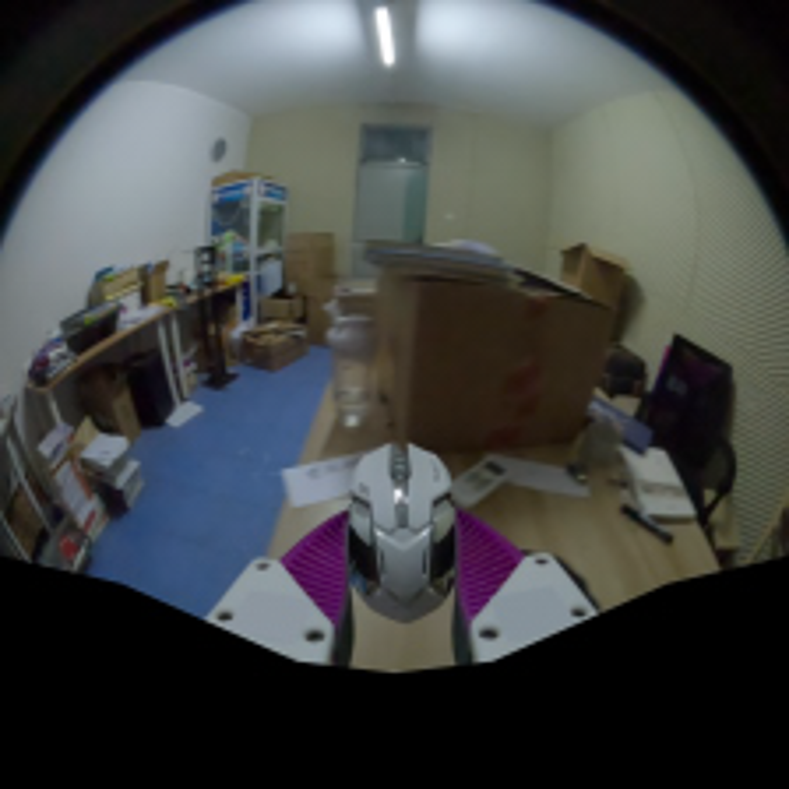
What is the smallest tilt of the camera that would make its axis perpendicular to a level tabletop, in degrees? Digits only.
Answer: 62
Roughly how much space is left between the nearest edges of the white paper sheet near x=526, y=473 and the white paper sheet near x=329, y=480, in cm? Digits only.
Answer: 24.5
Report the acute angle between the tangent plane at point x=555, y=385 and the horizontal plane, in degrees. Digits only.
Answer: 90
